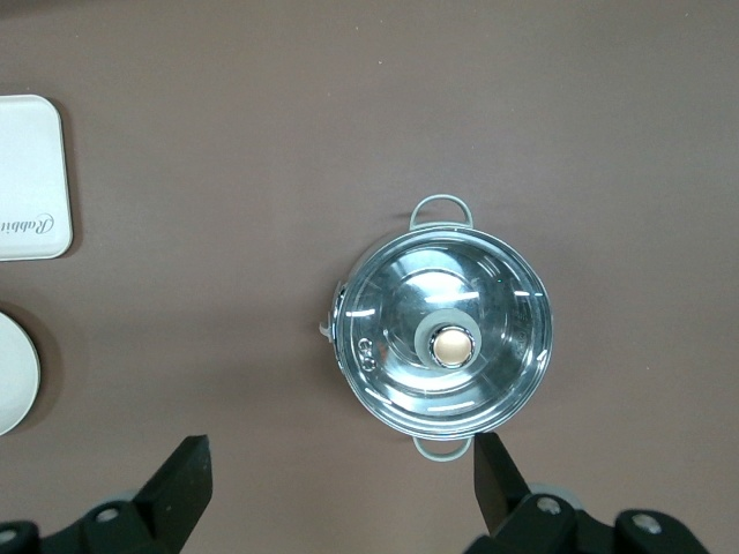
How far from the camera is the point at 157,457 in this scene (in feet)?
2.116

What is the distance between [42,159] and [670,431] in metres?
0.963

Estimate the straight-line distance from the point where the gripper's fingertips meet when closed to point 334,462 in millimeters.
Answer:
527

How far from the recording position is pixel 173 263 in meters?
0.622

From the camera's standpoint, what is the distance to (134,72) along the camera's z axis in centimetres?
60.0

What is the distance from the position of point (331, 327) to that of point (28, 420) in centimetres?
48.4

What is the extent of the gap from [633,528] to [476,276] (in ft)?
1.628

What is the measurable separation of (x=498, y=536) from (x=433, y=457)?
0.468 metres

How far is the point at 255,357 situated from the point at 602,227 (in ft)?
1.700

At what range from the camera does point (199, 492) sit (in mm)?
139

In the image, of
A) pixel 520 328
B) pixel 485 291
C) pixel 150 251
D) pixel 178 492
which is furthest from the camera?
pixel 150 251

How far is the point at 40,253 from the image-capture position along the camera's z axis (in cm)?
61.4

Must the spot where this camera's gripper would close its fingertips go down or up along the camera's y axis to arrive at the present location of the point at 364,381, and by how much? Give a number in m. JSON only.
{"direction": "down", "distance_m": 0.058}

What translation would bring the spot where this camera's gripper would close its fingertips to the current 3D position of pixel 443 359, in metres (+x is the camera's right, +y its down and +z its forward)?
(0.083, 0.022, 0.288)

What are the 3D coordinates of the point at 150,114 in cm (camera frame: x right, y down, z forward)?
(-30.2, -22.4, 60.4)

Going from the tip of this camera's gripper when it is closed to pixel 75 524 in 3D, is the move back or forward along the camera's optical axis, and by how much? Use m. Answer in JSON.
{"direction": "back", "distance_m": 0.063}

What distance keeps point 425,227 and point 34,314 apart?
22.22 inches

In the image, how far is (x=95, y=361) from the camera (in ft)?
2.078

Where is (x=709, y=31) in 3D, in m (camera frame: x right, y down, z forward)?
(0.452, -0.331, 0.595)

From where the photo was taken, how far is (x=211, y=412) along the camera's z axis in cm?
64.0

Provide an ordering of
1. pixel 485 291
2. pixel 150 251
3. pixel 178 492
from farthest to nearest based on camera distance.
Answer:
1. pixel 150 251
2. pixel 485 291
3. pixel 178 492

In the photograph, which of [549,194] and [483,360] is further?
[549,194]

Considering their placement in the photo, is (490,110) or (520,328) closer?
(520,328)

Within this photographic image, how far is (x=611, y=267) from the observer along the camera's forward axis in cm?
62.3

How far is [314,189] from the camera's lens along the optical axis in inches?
24.17

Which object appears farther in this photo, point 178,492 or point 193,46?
point 193,46

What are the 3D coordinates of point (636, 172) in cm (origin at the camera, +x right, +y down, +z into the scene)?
(36.5, -14.7, 61.1)
